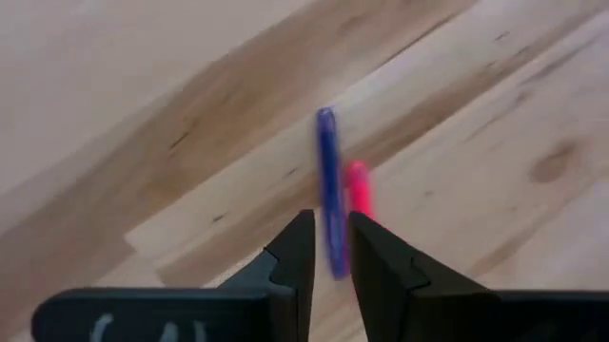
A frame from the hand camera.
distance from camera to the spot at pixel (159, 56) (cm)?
13.9 cm
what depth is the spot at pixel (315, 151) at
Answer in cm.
16.0 cm
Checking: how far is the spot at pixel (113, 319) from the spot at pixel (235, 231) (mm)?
125 mm
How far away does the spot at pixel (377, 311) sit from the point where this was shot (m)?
0.075 m
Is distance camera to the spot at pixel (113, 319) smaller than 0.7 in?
nope
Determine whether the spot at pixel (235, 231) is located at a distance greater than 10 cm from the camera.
yep
